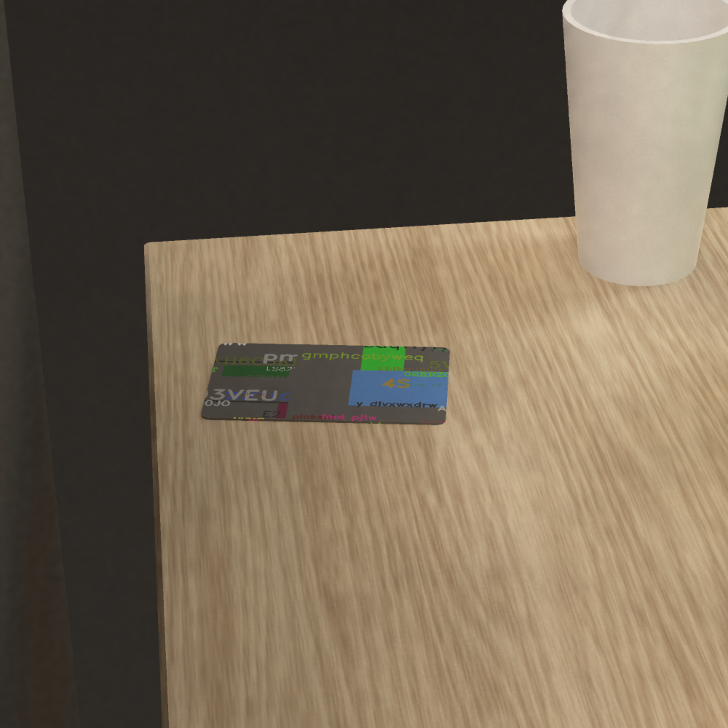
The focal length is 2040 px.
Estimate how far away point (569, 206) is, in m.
2.58
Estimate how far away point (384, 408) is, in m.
0.72
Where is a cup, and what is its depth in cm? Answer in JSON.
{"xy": [643, 131], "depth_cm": 75.8}
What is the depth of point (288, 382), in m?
0.73
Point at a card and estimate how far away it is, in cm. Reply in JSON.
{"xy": [328, 384], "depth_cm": 73.3}
